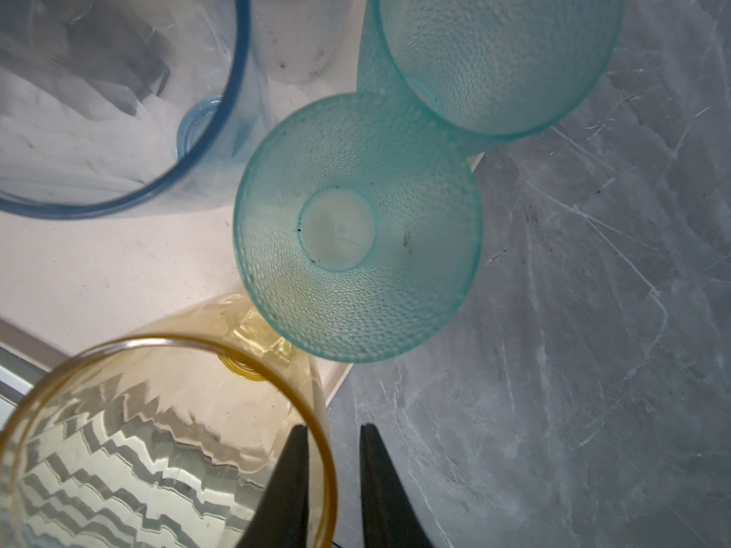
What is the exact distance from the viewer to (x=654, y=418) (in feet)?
0.90

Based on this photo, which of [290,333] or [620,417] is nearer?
[290,333]

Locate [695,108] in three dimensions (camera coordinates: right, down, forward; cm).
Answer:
(23.8, -11.3, 24.3)

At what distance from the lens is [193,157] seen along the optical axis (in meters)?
0.06

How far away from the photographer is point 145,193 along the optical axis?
6.2 cm

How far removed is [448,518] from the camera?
0.26 meters

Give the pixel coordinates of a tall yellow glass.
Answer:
(149, 451)

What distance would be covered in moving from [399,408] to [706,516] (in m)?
0.29

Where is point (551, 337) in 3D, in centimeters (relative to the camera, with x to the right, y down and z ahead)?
(14.0, 4.4, 24.9)

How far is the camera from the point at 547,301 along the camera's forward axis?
244 millimetres

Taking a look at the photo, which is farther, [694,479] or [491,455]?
[694,479]

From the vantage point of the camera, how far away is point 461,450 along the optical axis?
25.0cm

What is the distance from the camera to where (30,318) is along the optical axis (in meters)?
0.18

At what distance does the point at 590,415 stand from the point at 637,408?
4.0 cm

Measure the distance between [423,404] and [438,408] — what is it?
13 millimetres

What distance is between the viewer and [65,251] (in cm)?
18.1

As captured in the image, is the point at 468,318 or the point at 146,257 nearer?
the point at 146,257

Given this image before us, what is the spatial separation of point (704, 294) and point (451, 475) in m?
0.24
